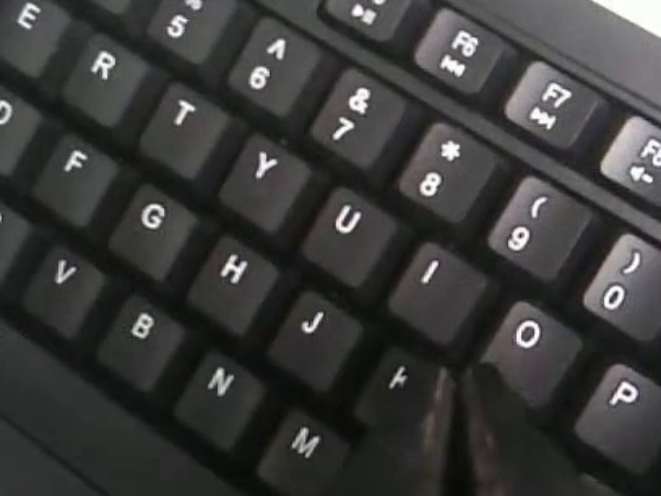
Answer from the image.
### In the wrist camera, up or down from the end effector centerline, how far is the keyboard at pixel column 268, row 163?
up by 35mm

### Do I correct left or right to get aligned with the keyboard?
left

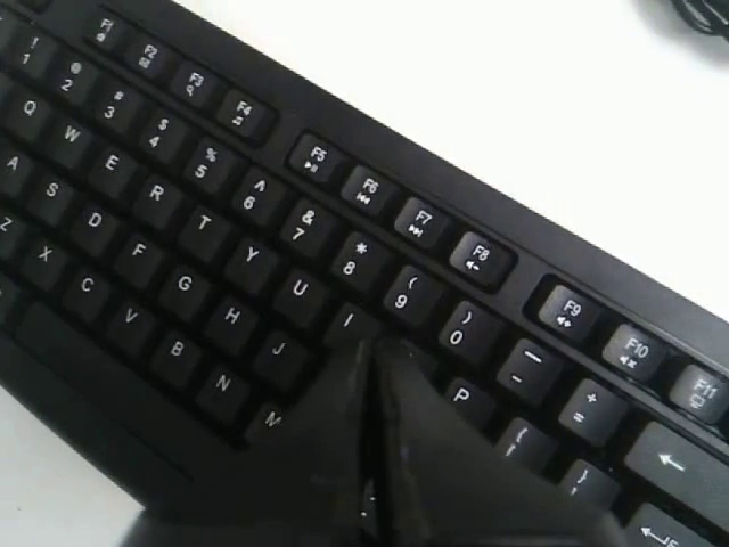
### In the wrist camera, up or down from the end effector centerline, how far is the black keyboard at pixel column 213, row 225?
up by 19mm

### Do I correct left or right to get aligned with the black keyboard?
left

